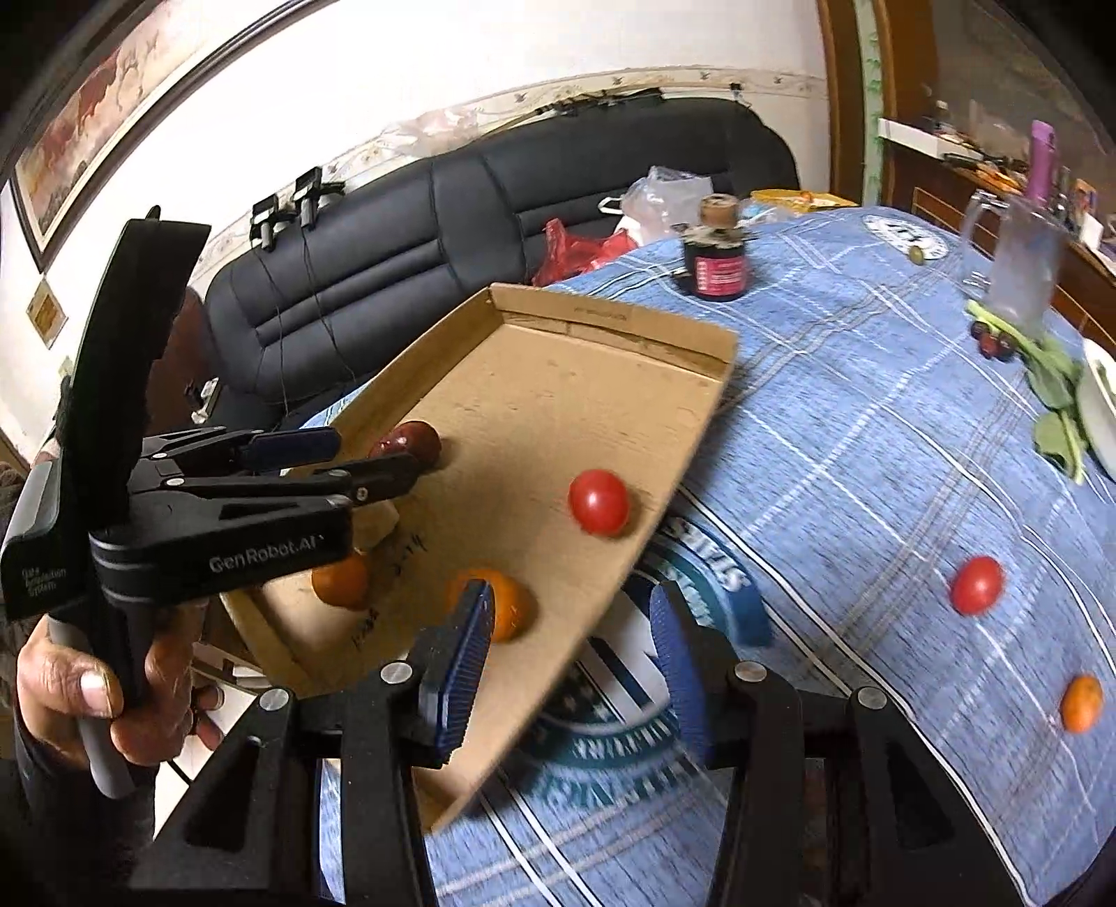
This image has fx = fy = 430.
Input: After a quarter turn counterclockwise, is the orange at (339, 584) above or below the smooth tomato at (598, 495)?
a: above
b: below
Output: b
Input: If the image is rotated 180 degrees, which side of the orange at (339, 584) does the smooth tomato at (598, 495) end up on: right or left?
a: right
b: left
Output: b
